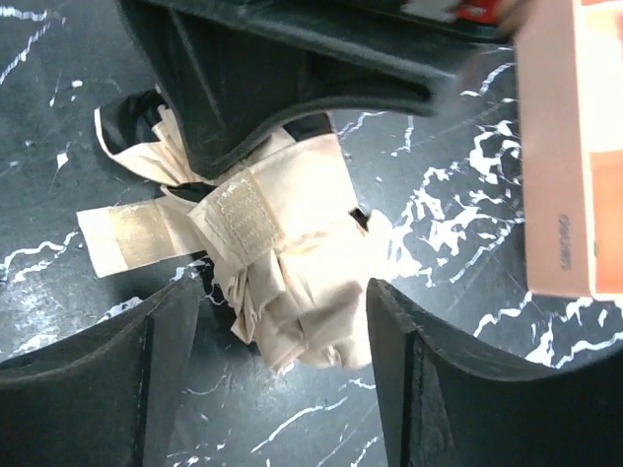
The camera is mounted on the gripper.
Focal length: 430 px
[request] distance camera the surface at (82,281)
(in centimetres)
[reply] I'd say 18.0 cm.
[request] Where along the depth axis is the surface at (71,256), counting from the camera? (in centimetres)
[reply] Roughly 17.9 cm.
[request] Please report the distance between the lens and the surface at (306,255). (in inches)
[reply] Estimated at 5.8 in.
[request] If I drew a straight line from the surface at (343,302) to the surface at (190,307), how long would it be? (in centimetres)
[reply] roughly 5.2 cm
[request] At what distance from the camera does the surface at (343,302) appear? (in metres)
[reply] Approximately 0.150 m.
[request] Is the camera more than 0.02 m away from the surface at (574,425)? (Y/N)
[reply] Y
